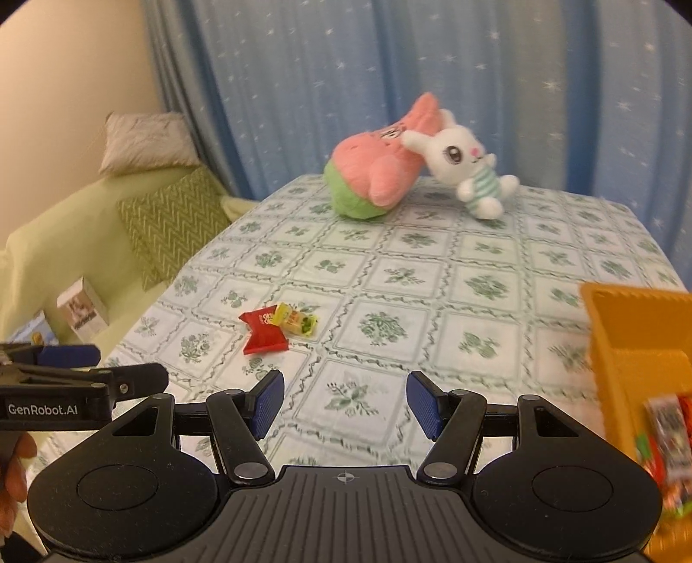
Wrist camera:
How far apart, point to point, are the spot at (135, 237) and the spot at (221, 273) in m?
=> About 0.864 metres.
What's the distance from my viewpoint to the spot at (430, 241) in m?
=> About 0.432 metres.
Tell me how far into the scene the spot at (221, 273) sits, measured from the camera. Measure in m.
=> About 0.448 metres.
checking depth order, the spot at (352, 457) or the spot at (447, 157) nearer the camera?
=> The spot at (352, 457).
How far away from the viewer does the spot at (135, 237) sit in m?
=> About 1.025 metres.
what depth is the spot at (340, 30) at
Measure in m.
=> About 0.634 metres.
What's the z-distance of the spot at (372, 443) from the camera in m?
=> About 0.234 metres.
